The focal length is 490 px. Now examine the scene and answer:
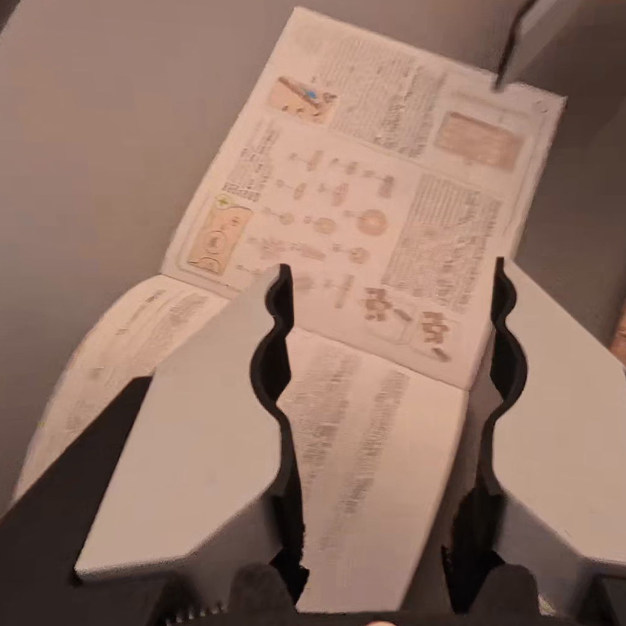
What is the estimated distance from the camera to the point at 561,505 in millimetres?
64

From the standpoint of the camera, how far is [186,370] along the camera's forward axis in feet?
0.324

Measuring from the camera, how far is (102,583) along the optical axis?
67mm

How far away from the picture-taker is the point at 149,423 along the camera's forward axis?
0.290 feet

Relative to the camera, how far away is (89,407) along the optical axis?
0.638 ft

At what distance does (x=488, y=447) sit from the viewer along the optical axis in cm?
7.4

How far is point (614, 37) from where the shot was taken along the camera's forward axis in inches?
9.11

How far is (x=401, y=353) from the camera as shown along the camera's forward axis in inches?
8.15

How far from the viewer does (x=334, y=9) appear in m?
0.253

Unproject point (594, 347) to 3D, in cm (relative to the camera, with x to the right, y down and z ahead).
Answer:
(5.7, 0.7, 9.0)
